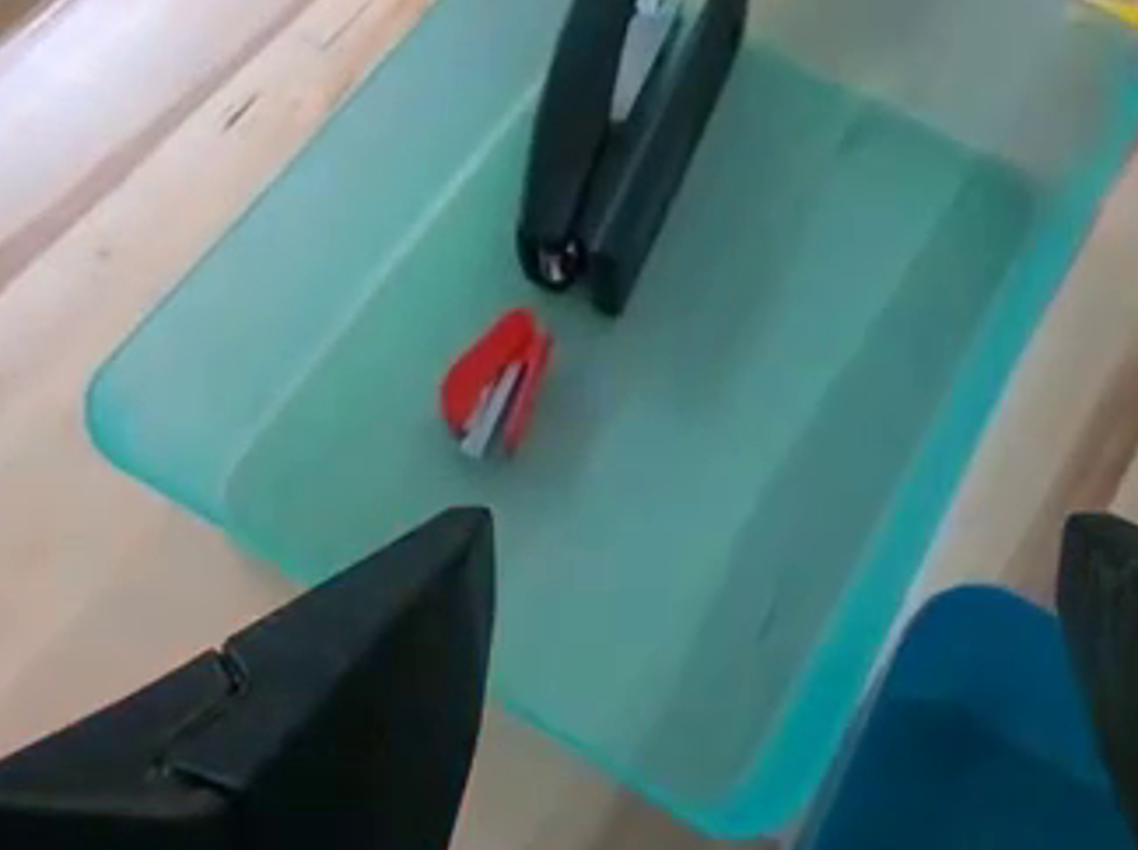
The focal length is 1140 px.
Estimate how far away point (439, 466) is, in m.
0.33
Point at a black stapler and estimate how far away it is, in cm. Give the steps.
Position in the image: (639, 75)
Endpoints: (545, 89), (695, 149)
Size in the image = √((695 − 545)² + (149 − 89)²) = 162 px
True size ≈ 5.1 cm
Depth = focal length × true size ÷ size in the image = 1140 × 5.1 ÷ 162 = 35.9 cm
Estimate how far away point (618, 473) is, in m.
0.33
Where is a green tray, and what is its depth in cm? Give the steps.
Position in the image: (723, 487)
Endpoints: (361, 88), (963, 458)
Size in the image = √((963 − 361)² + (458 − 88)²) = 707 px
True size ≈ 20.1 cm
Depth = focal length × true size ÷ size in the image = 1140 × 20.1 ÷ 707 = 32.4 cm
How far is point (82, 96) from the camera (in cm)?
37.3
